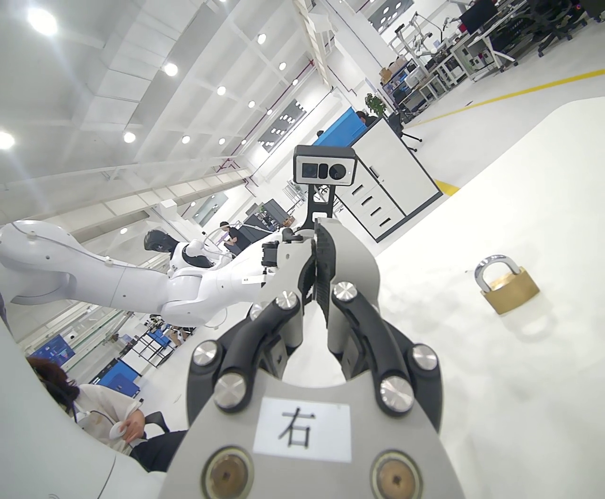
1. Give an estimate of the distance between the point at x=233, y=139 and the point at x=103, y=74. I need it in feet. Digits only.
11.1
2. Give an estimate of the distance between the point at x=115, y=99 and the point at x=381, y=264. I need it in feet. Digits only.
13.6
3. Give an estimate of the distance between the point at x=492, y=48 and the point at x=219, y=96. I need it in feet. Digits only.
15.7
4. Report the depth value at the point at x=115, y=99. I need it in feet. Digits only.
9.4
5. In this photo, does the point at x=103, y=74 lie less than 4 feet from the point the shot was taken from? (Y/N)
N
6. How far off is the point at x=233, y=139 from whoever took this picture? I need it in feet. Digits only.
19.0
